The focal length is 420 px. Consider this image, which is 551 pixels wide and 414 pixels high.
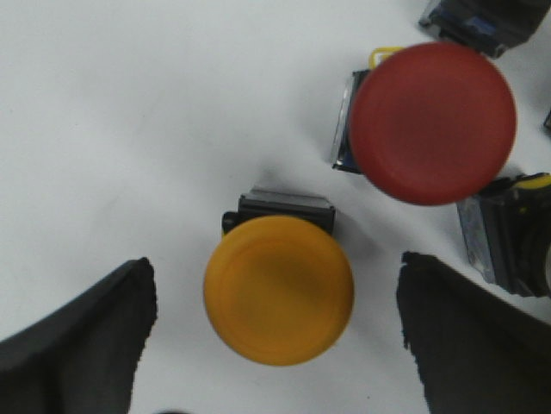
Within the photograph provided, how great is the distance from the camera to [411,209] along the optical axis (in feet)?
0.583

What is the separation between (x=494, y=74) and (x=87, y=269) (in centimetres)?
17.0

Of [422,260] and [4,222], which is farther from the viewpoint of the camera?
[4,222]

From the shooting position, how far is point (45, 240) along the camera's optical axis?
0.184 m

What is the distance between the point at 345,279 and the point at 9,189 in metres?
0.154

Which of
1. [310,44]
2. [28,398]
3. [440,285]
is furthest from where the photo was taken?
[310,44]

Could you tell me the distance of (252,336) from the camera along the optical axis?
10.6 centimetres

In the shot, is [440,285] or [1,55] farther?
[1,55]

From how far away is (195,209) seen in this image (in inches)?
7.11

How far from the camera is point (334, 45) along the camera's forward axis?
0.170 metres

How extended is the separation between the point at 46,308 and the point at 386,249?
151 millimetres

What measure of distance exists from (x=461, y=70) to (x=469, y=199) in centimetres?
7.9

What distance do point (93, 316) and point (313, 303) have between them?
1.97 inches

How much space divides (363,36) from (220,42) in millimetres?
57

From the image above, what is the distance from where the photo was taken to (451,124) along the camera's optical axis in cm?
9.8

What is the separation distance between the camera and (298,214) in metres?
0.148

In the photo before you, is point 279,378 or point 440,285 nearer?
point 440,285

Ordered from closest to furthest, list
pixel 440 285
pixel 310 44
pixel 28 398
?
pixel 28 398
pixel 440 285
pixel 310 44

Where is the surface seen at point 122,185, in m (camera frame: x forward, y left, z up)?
(0.180, 0.065, 0.001)

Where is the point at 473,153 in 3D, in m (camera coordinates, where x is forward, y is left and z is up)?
(0.099, -0.046, 0.008)

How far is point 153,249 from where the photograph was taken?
0.183m

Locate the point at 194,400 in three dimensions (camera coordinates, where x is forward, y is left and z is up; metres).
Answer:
(0.192, 0.037, -0.096)

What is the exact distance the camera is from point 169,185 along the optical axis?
0.180 meters
